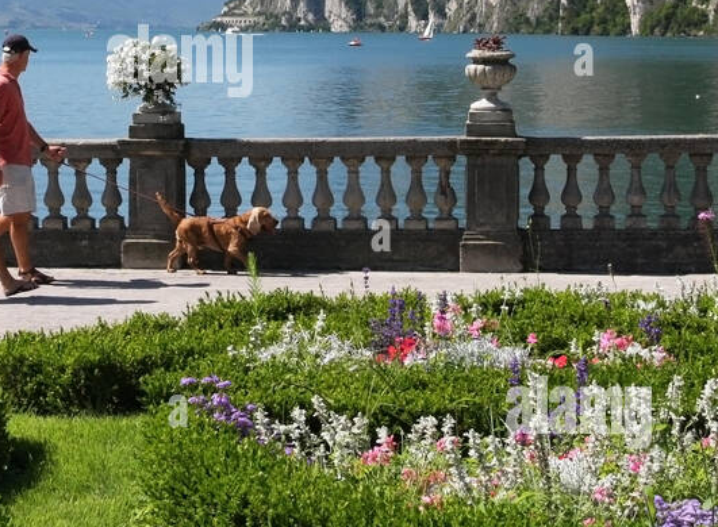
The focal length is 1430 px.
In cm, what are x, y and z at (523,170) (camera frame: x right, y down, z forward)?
(453, -260, 4060)

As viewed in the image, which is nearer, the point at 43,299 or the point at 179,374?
the point at 179,374

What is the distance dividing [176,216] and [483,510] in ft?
28.6

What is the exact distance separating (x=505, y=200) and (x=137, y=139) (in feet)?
11.6

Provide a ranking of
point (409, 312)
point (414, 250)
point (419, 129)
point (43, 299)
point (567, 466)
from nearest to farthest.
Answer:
point (567, 466), point (409, 312), point (43, 299), point (414, 250), point (419, 129)

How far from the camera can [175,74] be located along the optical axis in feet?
45.4

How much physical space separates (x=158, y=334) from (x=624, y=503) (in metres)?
3.83

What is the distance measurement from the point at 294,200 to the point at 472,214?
1.71 metres

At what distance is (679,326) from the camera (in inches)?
347

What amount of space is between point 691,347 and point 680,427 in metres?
1.47

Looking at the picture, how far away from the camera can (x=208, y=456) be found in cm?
564

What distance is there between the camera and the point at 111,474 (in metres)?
6.75

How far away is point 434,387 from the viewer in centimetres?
713

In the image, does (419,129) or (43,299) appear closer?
(43,299)

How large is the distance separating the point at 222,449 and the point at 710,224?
26.4 feet

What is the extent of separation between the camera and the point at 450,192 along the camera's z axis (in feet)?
47.4

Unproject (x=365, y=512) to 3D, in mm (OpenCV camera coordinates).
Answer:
(15, 836, 4984)

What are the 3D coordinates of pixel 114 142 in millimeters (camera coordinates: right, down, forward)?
(-2364, -1163, 13726)

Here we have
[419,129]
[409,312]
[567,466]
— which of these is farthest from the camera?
[419,129]

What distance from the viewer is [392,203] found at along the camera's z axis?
1394cm

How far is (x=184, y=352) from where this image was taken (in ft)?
27.1

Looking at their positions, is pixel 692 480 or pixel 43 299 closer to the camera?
pixel 692 480

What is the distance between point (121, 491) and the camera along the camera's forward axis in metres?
6.50
